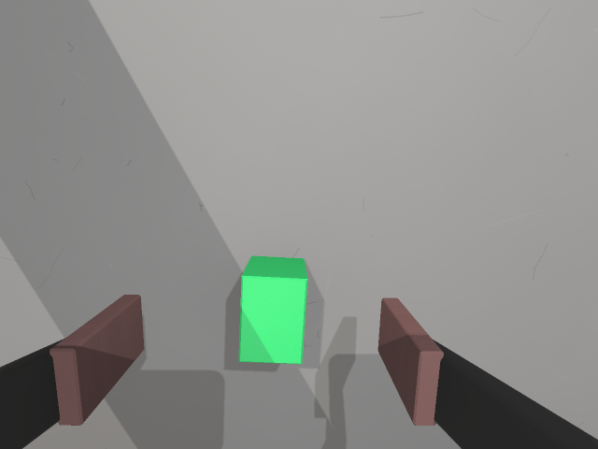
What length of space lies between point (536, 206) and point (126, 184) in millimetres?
190

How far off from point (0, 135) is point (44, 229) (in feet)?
0.14

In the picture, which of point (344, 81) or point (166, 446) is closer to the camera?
point (344, 81)

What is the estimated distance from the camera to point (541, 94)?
14.0cm

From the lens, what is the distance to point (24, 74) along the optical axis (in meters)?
0.13

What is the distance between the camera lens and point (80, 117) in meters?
0.14

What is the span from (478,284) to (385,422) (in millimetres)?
85

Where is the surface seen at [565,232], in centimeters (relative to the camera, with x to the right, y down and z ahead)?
(12.8, 0.4, 14.9)

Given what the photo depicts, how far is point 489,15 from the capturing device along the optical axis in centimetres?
13.4

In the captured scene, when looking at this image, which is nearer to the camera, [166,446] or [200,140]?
[200,140]

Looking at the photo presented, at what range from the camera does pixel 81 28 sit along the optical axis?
13.1 cm

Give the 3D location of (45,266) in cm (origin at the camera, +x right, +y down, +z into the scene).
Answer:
(-11.8, 1.9, 14.4)

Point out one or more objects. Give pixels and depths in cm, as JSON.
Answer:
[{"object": "block", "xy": [273, 311], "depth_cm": 11.7}]

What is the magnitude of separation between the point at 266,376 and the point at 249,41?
156 millimetres

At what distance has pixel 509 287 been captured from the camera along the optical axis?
0.15 meters

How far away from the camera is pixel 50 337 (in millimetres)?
149

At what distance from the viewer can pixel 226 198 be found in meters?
0.14
